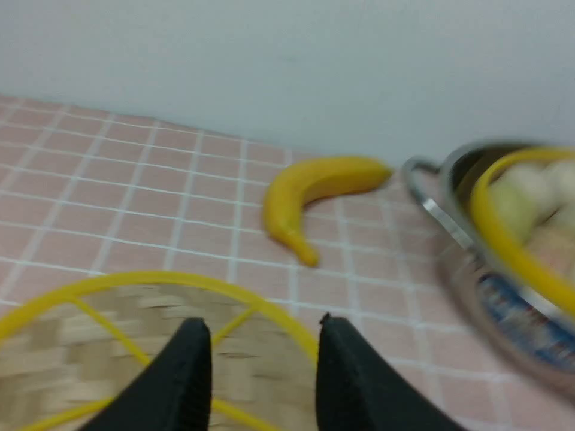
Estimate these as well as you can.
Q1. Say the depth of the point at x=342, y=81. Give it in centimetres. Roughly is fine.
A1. about 53 centimetres

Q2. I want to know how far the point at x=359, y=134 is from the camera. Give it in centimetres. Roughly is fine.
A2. about 56 centimetres

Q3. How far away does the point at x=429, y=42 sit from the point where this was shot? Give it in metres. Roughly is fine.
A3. about 0.52 metres

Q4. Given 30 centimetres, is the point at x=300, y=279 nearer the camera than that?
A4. no

